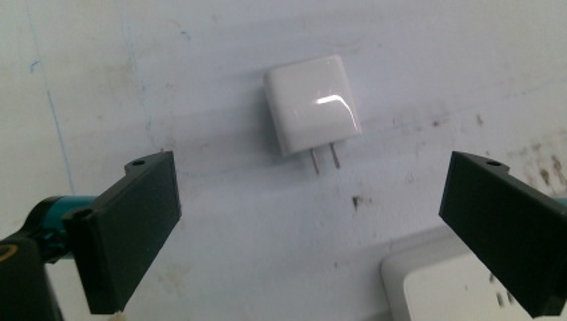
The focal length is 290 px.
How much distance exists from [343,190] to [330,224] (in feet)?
0.075

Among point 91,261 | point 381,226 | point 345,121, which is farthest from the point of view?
point 381,226

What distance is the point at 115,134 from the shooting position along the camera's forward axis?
0.179 m

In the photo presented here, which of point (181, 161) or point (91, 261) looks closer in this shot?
point (91, 261)

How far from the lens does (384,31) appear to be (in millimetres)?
197

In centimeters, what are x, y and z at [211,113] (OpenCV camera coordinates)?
(-4.6, -3.0, 18.4)

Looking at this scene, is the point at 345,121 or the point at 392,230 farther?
the point at 392,230

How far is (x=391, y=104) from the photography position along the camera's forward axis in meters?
0.195

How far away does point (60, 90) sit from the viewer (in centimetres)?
17.8

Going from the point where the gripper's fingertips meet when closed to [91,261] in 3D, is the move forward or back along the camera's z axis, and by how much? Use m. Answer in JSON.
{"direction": "back", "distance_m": 0.051}

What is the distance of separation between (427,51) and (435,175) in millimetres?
86

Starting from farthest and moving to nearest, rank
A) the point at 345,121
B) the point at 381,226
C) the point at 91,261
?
the point at 381,226, the point at 345,121, the point at 91,261

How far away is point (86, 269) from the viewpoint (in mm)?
63

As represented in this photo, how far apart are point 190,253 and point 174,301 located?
0.031 meters

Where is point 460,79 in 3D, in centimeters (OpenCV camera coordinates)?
(12.3, -5.6, 20.0)

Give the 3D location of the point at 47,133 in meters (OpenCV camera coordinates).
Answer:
(-0.144, -0.017, 0.176)

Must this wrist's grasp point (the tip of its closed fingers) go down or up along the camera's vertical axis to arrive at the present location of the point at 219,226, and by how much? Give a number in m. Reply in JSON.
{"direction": "down", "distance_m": 0.034}

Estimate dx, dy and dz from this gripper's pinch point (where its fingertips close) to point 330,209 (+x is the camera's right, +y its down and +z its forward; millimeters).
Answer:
(21, 24, 74)

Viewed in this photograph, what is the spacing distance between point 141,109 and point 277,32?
0.100 m

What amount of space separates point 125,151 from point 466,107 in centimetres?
22.7

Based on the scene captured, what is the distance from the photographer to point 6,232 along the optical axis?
17.1cm

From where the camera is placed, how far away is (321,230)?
186 millimetres

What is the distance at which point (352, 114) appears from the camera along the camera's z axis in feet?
0.548

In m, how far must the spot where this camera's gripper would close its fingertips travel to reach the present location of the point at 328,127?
0.061

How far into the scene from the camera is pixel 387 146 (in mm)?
193

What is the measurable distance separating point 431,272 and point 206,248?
132 mm
